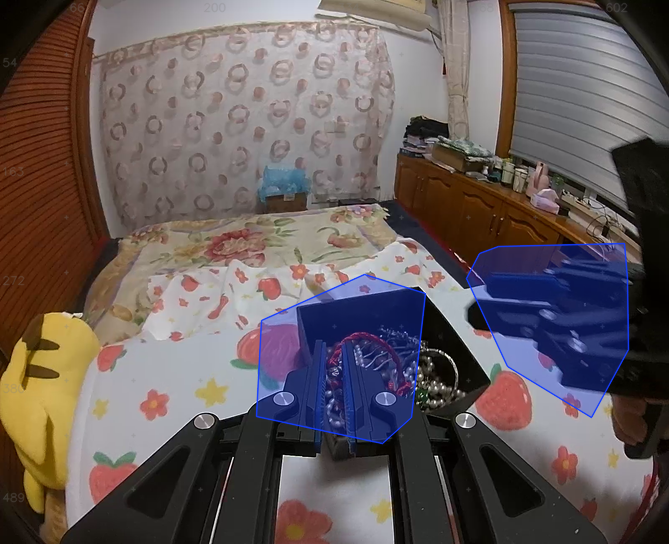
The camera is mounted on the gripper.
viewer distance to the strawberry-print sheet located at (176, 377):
8.5 in
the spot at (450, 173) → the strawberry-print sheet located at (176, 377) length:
70.2 in
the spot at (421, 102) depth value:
68.0 in
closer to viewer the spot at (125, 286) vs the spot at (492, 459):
The spot at (492, 459)
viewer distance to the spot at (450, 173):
58.3 in
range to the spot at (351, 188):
79.4 in
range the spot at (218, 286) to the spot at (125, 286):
14.3 in
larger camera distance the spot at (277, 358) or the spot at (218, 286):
The spot at (218, 286)
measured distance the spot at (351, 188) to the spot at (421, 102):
40.9 in
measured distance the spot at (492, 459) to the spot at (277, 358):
8.9 in
